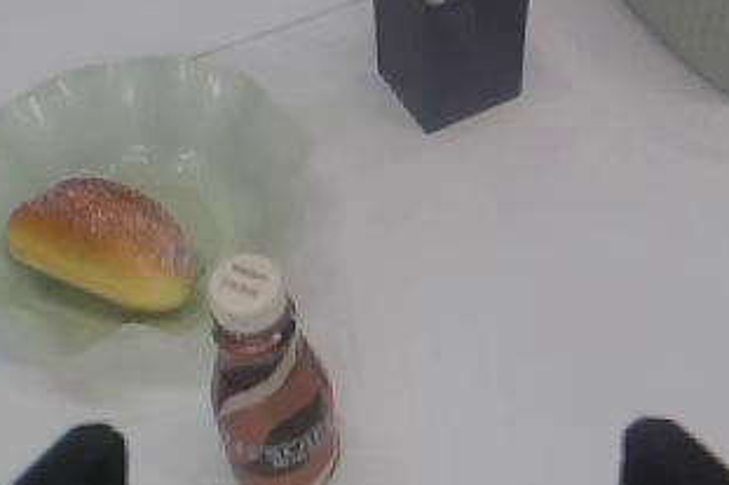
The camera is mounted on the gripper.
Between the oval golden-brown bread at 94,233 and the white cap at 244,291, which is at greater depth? Farther: the oval golden-brown bread
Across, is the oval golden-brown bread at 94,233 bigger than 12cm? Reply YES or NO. NO.
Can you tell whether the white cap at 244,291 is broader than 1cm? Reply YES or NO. YES.
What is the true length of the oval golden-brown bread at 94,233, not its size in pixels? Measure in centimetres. About 10.3cm, I think.
